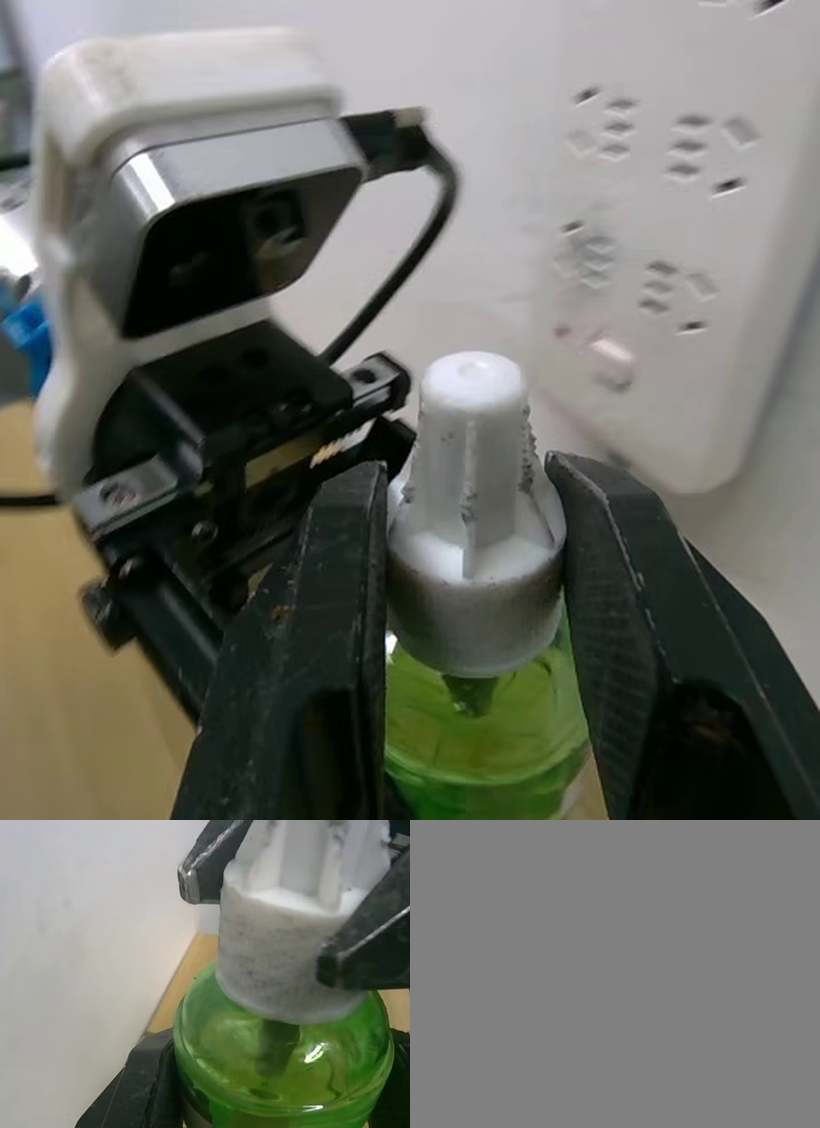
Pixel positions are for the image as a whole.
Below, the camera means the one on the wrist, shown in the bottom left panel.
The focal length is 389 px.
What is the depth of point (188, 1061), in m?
0.069
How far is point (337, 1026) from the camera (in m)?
0.065
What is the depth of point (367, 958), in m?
0.053
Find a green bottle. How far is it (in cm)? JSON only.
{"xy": [284, 1085], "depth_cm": 6.4}
